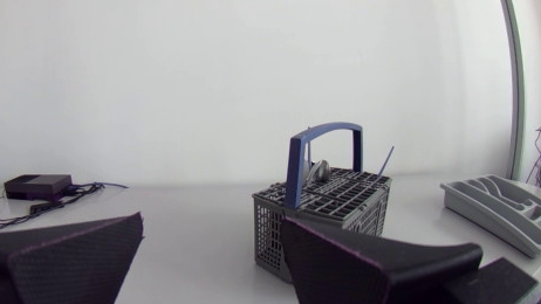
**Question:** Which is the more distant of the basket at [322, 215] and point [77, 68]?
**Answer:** Point [77, 68], I'd say.

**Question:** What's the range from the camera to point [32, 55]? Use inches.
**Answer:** 23.9 inches.

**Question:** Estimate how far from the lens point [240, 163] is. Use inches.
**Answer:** Approximately 31.6 inches.

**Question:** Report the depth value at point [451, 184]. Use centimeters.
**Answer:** 59.1 centimeters from the camera.

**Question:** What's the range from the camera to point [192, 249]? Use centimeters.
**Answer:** Roughly 43.1 centimeters from the viewpoint.

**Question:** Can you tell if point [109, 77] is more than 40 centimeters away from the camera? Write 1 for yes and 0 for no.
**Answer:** 1

